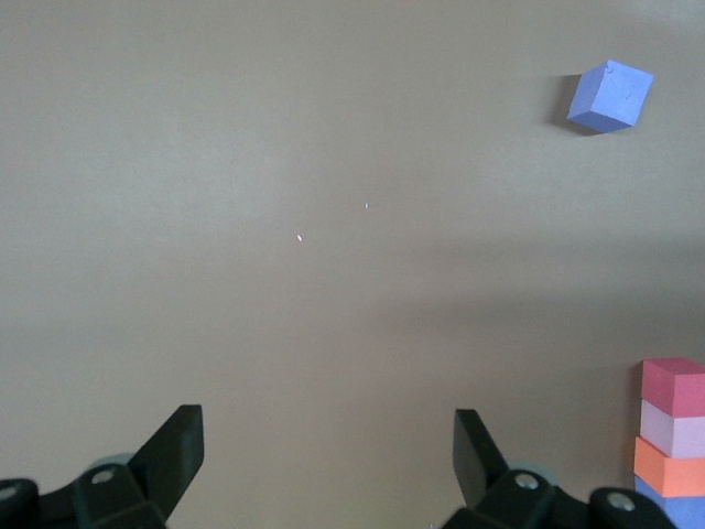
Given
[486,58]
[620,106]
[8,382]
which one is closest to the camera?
[620,106]

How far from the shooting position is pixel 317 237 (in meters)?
0.58

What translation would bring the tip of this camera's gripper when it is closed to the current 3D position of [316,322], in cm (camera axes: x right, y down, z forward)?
(-4.5, 1.2, 43.5)

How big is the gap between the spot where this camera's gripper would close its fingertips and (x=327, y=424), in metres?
0.49

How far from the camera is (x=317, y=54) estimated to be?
0.55 meters

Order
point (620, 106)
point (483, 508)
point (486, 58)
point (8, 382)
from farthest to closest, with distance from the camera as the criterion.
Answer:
point (8, 382)
point (486, 58)
point (620, 106)
point (483, 508)

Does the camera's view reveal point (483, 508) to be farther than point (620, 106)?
No

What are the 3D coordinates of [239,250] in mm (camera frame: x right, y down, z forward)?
(-159, -25, 582)

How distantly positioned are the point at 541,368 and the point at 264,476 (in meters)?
0.44

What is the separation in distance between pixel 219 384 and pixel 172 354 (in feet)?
0.26

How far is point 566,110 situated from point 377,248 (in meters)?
0.31

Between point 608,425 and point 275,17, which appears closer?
point 275,17

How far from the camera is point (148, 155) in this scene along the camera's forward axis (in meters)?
0.56

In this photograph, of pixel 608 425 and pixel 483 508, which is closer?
pixel 483 508

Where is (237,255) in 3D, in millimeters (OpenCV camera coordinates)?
(-162, -19, 583)

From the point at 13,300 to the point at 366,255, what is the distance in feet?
1.60

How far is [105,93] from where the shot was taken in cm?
54.8

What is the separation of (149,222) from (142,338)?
6.46 inches

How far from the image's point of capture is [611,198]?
587 millimetres

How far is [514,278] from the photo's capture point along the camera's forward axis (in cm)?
59.9

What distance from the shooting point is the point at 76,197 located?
0.56 metres

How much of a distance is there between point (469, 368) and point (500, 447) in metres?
0.14

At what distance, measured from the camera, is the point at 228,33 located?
1.778ft

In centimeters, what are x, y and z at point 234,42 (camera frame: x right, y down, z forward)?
(-15.6, -29.1, 54.4)

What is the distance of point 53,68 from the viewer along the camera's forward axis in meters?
0.54

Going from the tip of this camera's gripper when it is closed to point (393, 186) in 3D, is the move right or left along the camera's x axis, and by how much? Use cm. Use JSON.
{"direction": "right", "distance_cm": 6.1}

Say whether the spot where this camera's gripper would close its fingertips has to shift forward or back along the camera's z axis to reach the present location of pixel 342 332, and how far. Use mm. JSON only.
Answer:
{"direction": "forward", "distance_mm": 438}
